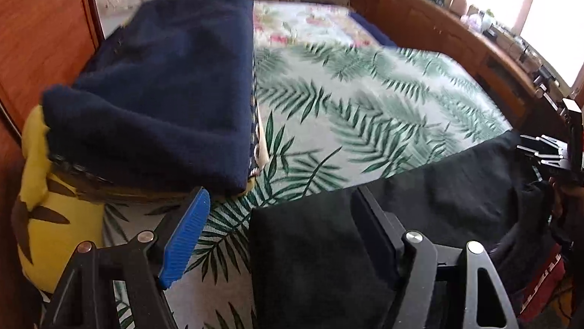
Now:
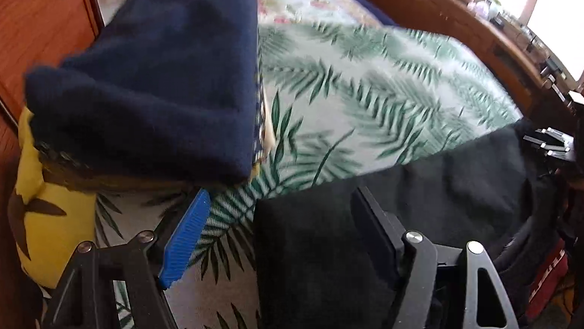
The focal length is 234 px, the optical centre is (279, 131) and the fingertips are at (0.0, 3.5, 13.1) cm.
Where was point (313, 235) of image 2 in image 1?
[304, 240]
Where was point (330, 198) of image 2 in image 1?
[318, 207]
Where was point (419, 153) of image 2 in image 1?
[403, 167]
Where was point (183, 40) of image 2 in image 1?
[185, 66]
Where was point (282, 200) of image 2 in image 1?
[275, 210]
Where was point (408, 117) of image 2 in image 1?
[394, 134]
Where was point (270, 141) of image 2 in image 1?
[264, 157]
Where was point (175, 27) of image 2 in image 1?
[178, 52]
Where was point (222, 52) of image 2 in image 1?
[221, 78]
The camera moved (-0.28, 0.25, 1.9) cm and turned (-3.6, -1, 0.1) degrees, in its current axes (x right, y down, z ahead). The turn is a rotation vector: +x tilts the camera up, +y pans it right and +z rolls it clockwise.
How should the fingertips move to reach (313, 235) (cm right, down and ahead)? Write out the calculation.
Same point in image 1: (304, 240)
Lens distortion: too large to triangulate
Estimated depth ≈ 13.4 cm
Right of the camera ≈ 2.1 cm
Down from the camera ≈ 6.4 cm
From the fingertips = (right, down, depth) - fingertips = (2.1, 6.4, 13.4) - (0.0, 3.5, 13.1) = (2.1, 2.9, 0.3) cm
Between the fingers? no
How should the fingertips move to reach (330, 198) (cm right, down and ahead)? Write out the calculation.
Same point in image 1: (318, 207)
Lens distortion: small
Corrected for the turn = (318, 207) rotated by (3.6, 1, -0.1) degrees = (322, 191)
Disparity in x = 322 - 330 = -8 px, too small to triangulate
Estimated depth ≈ 15.1 cm
Right of the camera ≈ 3.4 cm
Down from the camera ≈ 4.5 cm
From the fingertips = (right, down, depth) - fingertips = (3.4, 4.5, 15.1) - (0.0, 3.5, 13.1) = (3.4, 1.0, 2.0) cm
Between the fingers? no
